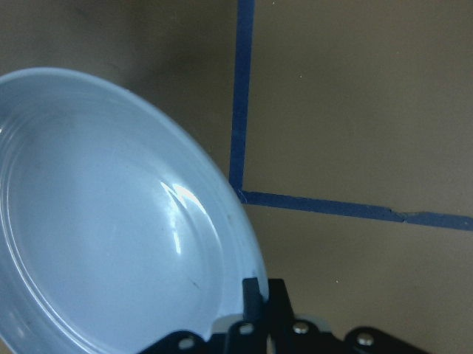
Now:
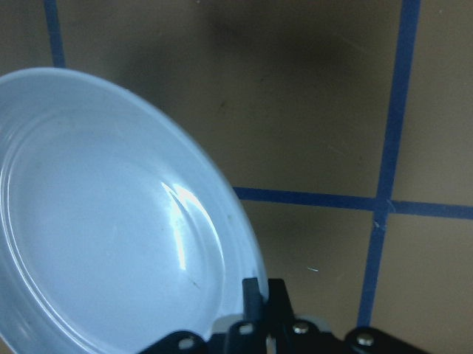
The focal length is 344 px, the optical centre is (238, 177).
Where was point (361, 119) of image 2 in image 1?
[209, 107]
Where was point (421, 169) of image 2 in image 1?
[267, 160]
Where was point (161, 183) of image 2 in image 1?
moved
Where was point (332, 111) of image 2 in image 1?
[181, 99]
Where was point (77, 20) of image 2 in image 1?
out of view
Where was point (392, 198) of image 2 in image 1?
[242, 188]
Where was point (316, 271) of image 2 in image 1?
hidden
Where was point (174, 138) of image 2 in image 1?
moved
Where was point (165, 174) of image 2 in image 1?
moved
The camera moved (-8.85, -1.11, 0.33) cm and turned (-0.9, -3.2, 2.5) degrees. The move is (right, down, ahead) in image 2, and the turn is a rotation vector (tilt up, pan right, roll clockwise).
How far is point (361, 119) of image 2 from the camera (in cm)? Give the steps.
Match in image 1: (209, 107)
Lens distortion: small
With the camera's turn undone = (209, 107) rotated by (0.9, 3.2, -2.5) degrees = (225, 103)
Shift in x = 225 - 361 = -136 px
Pixels from centre = 225 - 238 = -13 px
Depth = (focal length * move right - pixels from centre * move ahead) / shift = (344 * (-8.85) - (-13) * 0.33) / (-136) = (-3044.4 - (-4.29)) / (-136) = -3040.11 / (-136) = 22.4 cm
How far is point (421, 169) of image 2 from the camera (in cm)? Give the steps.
Match in image 1: (267, 160)
Lens distortion: small
With the camera's turn undone = (267, 160) rotated by (0.9, 3.2, -2.5) degrees = (286, 153)
Shift in x = 286 - 421 = -135 px
Pixels from centre = 286 - 238 = 48 px
Depth = (focal length * move right - pixels from centre * move ahead) / shift = (344 * (-8.85) - 48 * 0.33) / (-135) = (-3044.4 - 15.84) / (-135) = -3060.24 / (-135) = 22.7 cm
